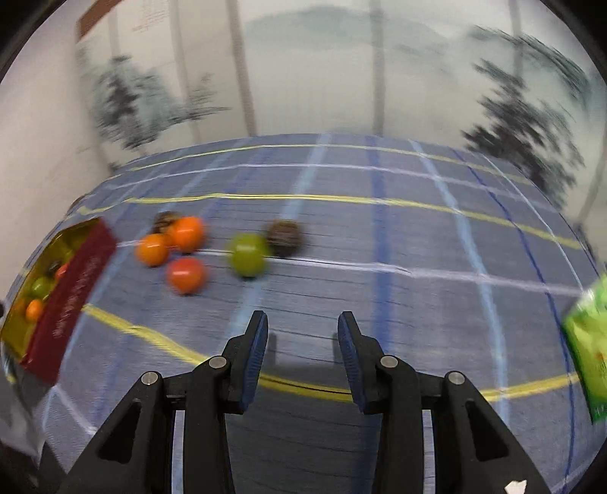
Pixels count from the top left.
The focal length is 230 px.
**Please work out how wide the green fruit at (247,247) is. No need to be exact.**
I'd put it at 3cm.

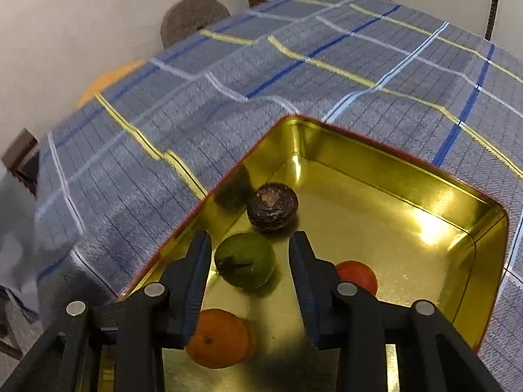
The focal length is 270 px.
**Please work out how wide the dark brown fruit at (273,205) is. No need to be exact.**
I'd put it at 3cm.

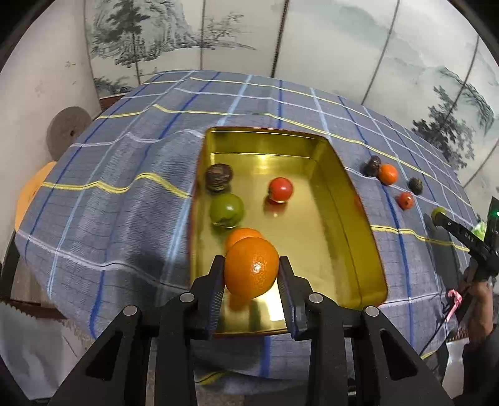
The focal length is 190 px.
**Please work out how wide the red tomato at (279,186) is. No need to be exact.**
I'd put it at 3cm.

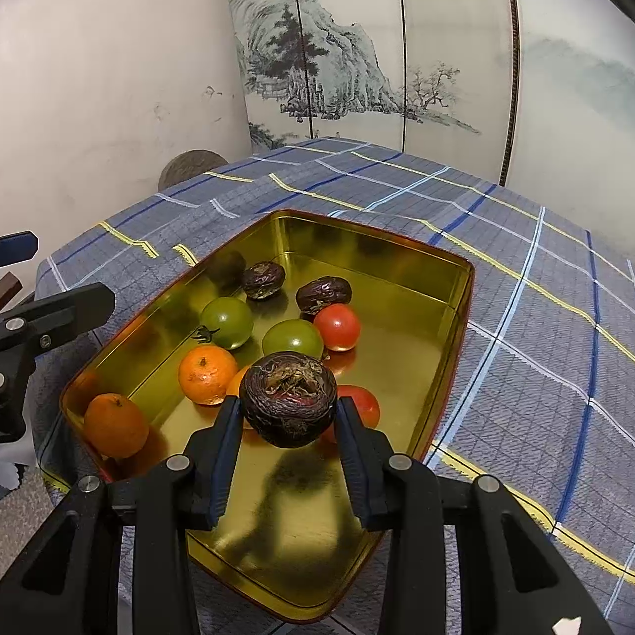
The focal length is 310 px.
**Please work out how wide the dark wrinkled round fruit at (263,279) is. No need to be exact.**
I'd put it at 4cm.

